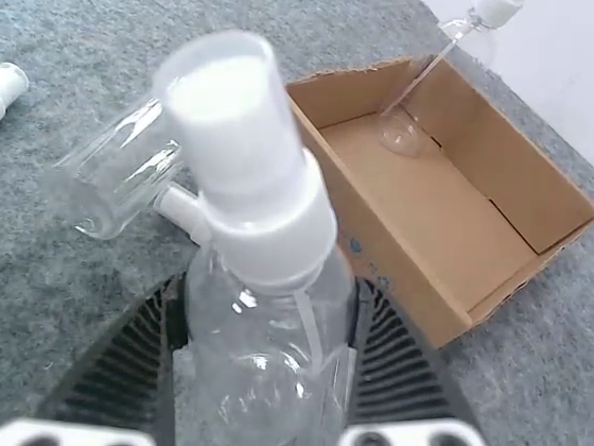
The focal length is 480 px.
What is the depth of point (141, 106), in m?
0.293
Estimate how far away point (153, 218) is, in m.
0.251
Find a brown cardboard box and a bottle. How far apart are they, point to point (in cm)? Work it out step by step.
Brown cardboard box: at (460, 222), depth ≈ 32.9 cm
Bottle: at (495, 4), depth ≈ 26.8 cm
Offset across the image ≈ 12.5 cm
Depth offset = 32.9 − 26.8 = 6.1 cm
Distance = √(offset across the image² + depth offset²) = √(12.5² + 6.1²) = 13.9 cm
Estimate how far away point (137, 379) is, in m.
0.090
